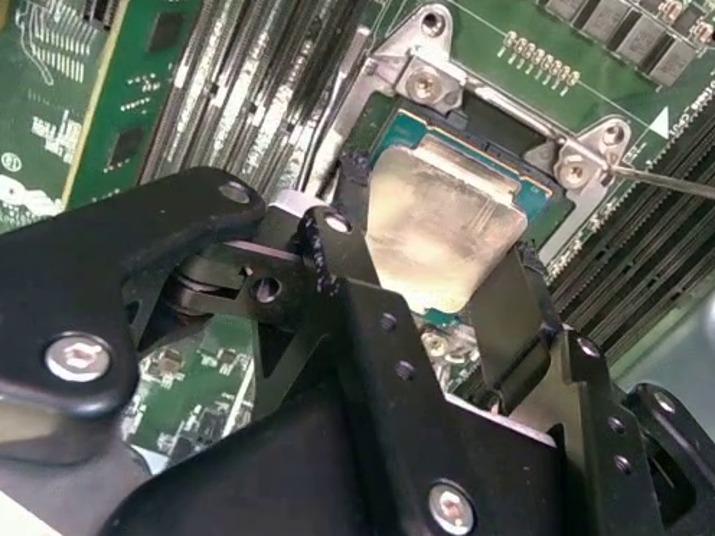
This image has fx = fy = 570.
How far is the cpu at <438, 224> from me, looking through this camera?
14.5 cm
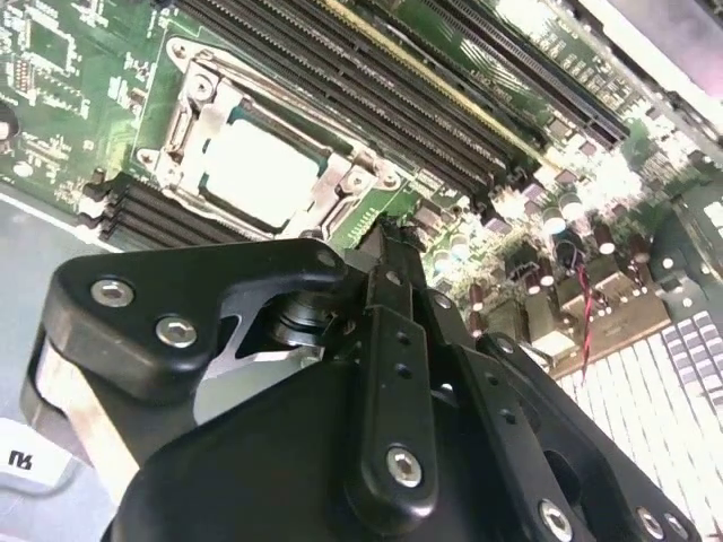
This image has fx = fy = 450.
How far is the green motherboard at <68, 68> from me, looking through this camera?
17.5 cm
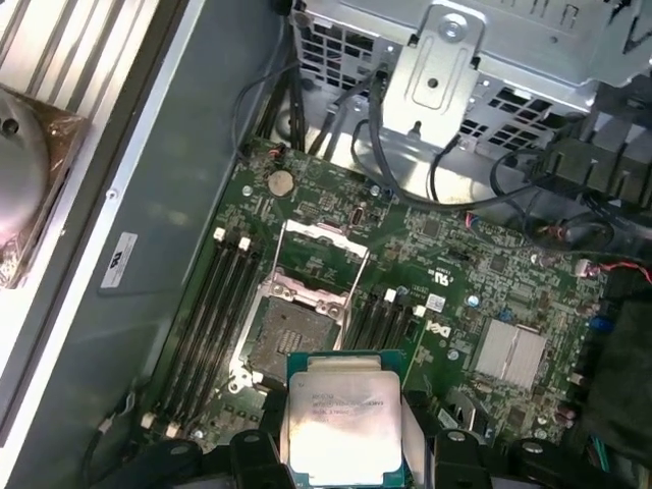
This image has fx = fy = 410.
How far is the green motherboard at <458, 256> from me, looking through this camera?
31.1 cm
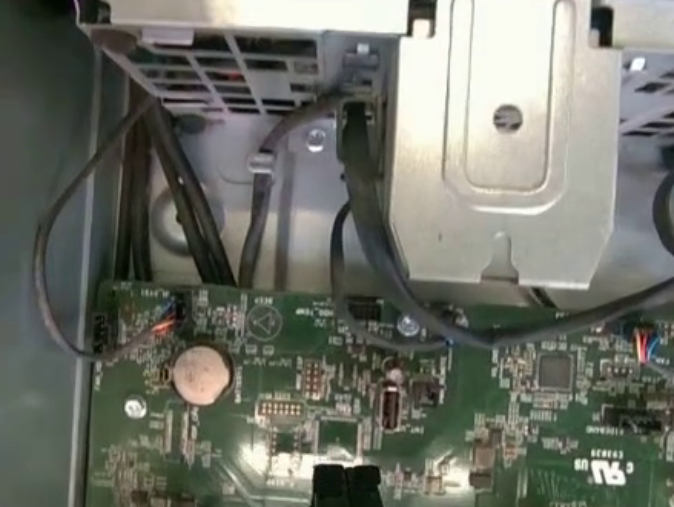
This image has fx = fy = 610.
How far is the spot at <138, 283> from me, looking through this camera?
21.4 cm
